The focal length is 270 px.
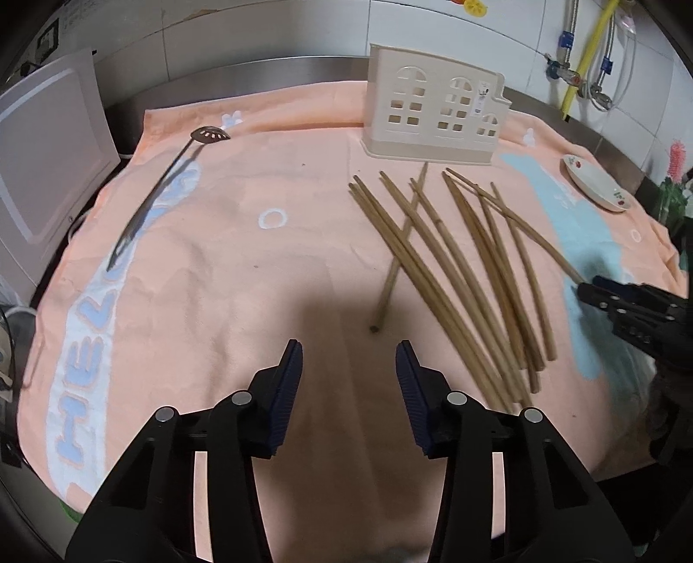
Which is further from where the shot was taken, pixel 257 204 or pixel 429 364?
pixel 257 204

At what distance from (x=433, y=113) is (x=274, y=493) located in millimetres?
371

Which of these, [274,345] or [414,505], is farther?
[274,345]

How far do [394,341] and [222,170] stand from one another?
26.2 cm

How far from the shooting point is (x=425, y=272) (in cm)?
19.3

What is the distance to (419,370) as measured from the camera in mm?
92

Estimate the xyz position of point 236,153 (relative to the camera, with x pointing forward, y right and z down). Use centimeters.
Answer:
(29.1, -14.3, -16.2)

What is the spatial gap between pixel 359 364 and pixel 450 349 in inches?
2.35

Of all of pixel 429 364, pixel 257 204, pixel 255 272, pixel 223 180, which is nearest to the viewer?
pixel 429 364

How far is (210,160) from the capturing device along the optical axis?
0.281 metres

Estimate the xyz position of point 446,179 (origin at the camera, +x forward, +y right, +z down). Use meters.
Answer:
(0.283, 0.114, -0.118)

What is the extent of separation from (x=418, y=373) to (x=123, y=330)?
20.2cm

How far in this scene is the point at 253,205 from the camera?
0.232 meters

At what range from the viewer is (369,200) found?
0.245 meters

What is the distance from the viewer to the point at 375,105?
25.5 cm

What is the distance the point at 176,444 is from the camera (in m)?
0.052

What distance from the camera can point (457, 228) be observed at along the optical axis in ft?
0.761

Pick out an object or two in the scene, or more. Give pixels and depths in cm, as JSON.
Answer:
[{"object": "slotted metal spoon", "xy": [148, 201], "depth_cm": 22.5}]
